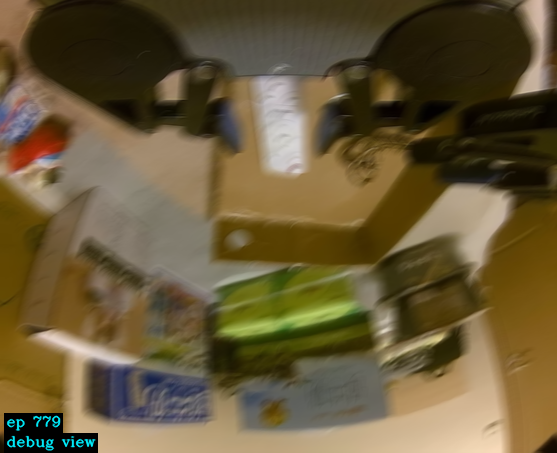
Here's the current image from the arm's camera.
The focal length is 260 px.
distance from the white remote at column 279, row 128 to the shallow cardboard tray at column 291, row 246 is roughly 16 cm
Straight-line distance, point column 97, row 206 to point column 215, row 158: 16 cm.
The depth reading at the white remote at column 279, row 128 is 21 cm.
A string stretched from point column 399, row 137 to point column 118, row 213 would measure 34 cm.
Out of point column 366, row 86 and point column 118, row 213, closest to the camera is point column 366, row 86.
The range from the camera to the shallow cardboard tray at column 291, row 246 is 32 cm.
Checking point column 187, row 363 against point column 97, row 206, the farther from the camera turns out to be point column 187, row 363.
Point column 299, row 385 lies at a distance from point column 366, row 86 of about 46 cm.
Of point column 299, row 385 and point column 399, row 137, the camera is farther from point column 299, row 385.
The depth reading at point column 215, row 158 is 25 cm.
